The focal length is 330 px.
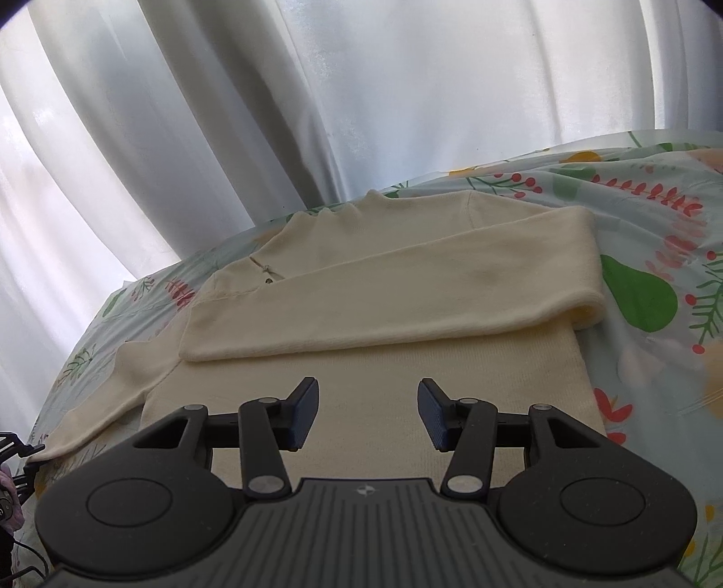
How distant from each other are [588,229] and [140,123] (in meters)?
0.594

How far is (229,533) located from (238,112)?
1.609 ft

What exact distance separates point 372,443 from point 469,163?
42.0cm

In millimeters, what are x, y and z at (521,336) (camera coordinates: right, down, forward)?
(100, 19, 199)

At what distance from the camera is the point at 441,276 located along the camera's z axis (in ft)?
0.872

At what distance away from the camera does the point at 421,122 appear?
0.412m

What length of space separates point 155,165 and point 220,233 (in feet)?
0.564

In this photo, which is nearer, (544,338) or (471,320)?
(544,338)

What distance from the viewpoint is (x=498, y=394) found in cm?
18.0

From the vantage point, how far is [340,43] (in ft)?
1.080

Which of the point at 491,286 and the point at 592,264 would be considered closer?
the point at 592,264

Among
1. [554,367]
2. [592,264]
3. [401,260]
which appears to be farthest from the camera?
[401,260]

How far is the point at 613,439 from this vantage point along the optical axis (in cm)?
13.4

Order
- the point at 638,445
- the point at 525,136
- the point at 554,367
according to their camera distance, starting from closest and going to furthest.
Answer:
the point at 638,445
the point at 554,367
the point at 525,136

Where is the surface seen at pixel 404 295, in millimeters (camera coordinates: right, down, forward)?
(32, -8, 267)

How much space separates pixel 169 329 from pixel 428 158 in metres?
0.431

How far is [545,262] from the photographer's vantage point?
0.226m

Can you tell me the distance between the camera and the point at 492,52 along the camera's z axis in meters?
0.316

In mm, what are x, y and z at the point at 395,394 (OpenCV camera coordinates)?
(20, 56, 209)

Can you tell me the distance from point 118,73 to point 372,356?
541 millimetres

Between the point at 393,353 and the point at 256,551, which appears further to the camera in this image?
the point at 393,353

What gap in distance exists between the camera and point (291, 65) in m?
0.357

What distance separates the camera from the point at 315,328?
0.279 m
